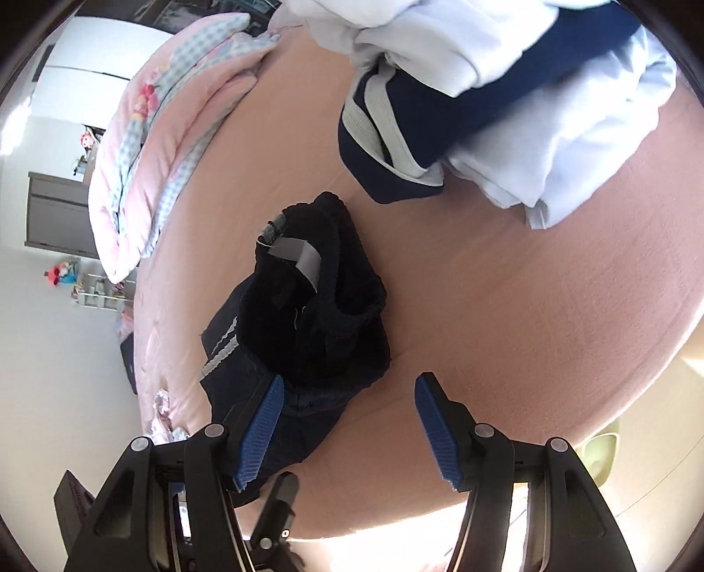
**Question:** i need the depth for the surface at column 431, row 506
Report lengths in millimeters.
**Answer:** 128 millimeters or so.

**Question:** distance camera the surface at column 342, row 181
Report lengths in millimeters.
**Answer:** 212 millimeters from the camera.

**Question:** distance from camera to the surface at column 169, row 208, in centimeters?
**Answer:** The surface at column 169, row 208 sits about 72 centimeters away.

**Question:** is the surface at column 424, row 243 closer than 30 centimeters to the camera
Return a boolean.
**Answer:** True

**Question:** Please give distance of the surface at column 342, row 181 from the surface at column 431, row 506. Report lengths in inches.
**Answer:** It's about 10 inches.

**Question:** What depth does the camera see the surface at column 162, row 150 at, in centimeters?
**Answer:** The depth is 48 centimeters.

